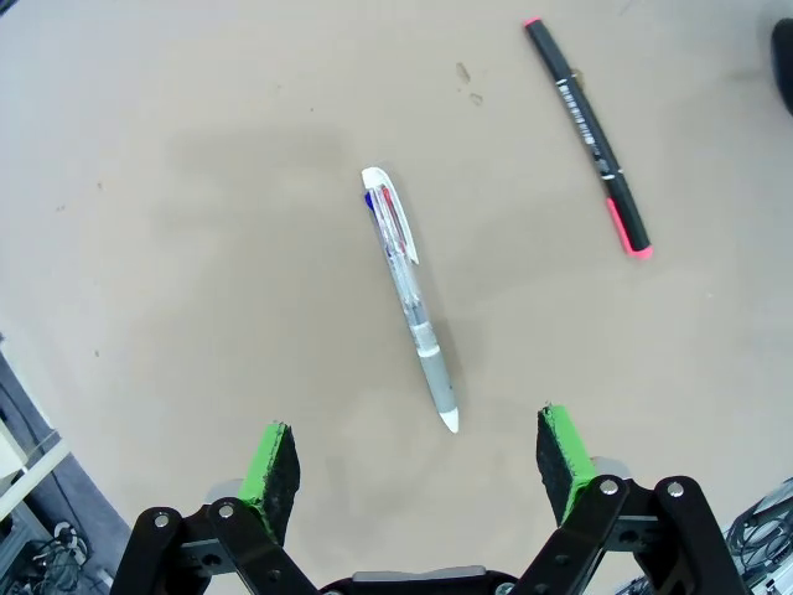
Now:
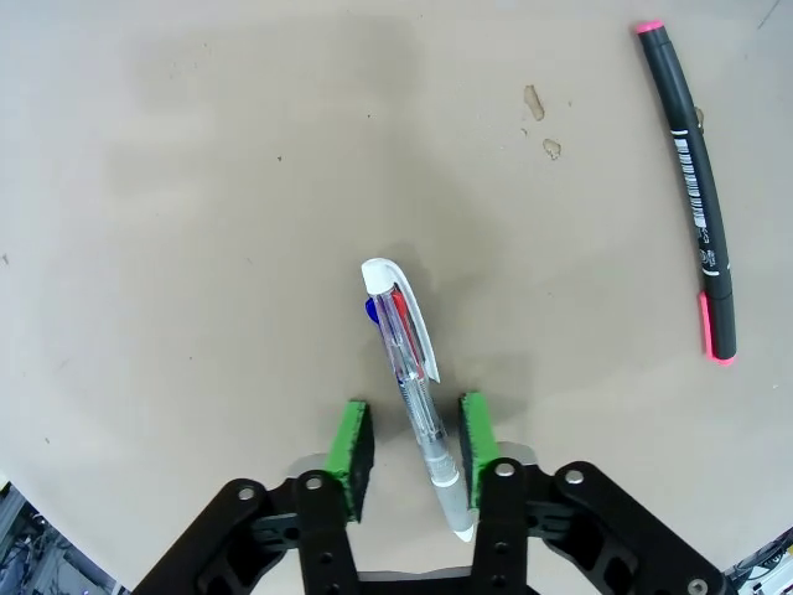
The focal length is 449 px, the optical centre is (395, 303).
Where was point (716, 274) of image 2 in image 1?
[612, 177]
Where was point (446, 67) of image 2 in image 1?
[408, 56]
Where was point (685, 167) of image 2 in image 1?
[570, 104]
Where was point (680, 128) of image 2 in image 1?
[561, 79]
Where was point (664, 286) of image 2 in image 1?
[575, 193]
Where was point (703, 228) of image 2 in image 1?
[592, 144]
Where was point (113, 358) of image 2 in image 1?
[178, 260]
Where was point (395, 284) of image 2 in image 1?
[383, 185]
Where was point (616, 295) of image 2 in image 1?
[538, 198]
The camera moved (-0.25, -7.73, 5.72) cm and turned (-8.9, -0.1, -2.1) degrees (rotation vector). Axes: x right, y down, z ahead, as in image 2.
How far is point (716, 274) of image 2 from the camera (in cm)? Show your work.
Match in image 1: (612, 177)
Lens distortion: too large to triangulate
Estimated depth ~ 12.7 cm
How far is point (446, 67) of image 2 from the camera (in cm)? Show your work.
Match in image 1: (408, 56)
Lens distortion: too large to triangulate
Estimated depth ~ 10.7 cm
